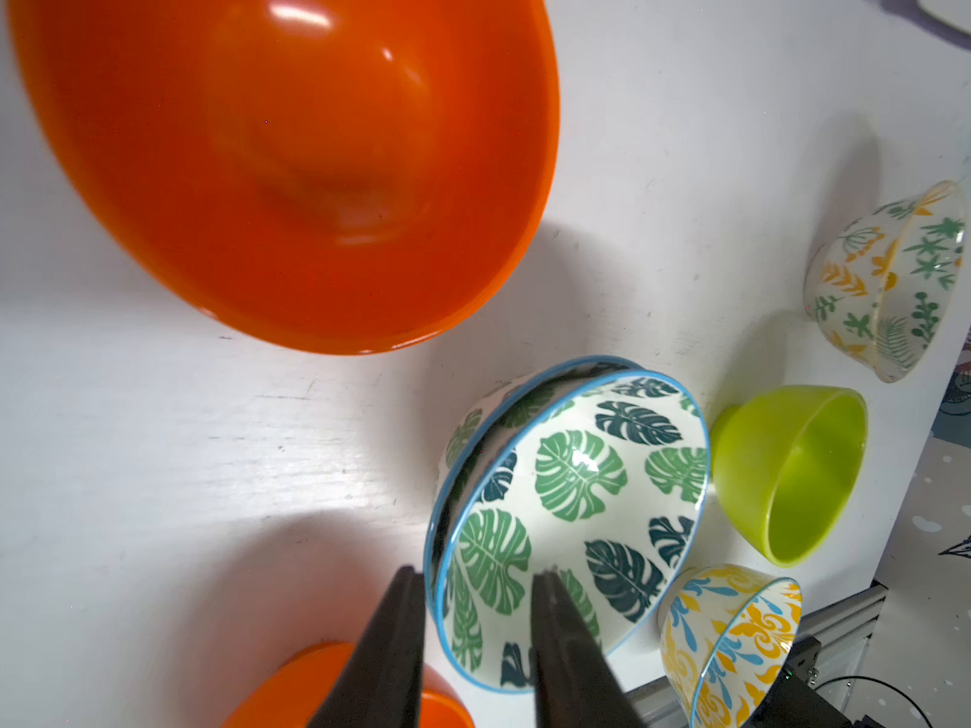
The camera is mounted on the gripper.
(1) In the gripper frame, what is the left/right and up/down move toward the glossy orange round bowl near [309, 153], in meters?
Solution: left: 0.054 / up: 0.083
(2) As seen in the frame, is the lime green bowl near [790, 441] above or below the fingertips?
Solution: above
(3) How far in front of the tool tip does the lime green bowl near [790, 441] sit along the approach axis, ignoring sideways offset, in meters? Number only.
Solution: 0.119
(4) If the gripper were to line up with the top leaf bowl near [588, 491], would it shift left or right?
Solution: right
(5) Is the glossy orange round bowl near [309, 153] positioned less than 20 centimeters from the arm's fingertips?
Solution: yes
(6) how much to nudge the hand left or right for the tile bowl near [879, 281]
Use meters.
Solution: right: 0.235
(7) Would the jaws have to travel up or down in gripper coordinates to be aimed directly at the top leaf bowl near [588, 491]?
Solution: down
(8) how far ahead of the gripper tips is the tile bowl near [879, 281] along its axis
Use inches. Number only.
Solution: 6.8
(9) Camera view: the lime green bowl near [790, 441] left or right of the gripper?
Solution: right
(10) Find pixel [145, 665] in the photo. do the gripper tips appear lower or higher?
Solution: higher
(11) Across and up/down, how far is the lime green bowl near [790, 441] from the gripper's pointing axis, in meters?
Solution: right: 0.170 / down: 0.053
